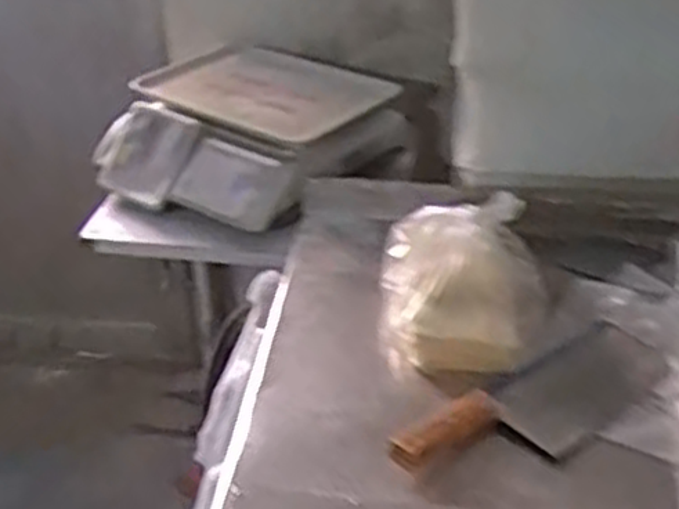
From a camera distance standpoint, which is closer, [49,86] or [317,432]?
[317,432]

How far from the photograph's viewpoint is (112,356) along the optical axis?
217.5cm

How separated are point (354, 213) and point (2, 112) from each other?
2.991 ft

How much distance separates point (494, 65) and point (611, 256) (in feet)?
0.887

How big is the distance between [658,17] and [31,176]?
128.6 cm

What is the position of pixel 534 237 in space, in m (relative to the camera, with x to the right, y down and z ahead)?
(0.255, -0.023, 1.262)

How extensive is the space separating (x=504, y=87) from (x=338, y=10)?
512 mm

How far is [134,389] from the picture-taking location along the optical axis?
204.1 centimetres

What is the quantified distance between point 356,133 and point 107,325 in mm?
1013

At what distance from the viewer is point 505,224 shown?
1.081 metres

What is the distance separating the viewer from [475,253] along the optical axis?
1.010 m

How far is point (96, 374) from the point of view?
2138mm

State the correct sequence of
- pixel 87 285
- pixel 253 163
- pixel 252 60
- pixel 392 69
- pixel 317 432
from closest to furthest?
pixel 317 432 → pixel 253 163 → pixel 252 60 → pixel 392 69 → pixel 87 285

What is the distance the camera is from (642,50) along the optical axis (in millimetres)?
1115

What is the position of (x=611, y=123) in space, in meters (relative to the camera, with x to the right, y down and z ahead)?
(0.326, -0.156, 1.158)

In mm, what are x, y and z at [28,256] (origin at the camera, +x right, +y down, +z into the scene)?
(-673, 4, 2035)

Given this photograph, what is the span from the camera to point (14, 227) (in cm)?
200.0

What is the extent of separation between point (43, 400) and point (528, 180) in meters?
1.432

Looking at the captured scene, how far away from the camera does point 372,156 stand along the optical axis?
1347mm

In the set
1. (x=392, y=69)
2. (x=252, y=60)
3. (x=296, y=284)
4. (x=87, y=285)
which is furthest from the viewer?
(x=87, y=285)

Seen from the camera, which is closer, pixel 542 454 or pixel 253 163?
pixel 542 454

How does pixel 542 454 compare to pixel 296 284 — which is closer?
pixel 542 454

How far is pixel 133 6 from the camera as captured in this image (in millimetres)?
1679
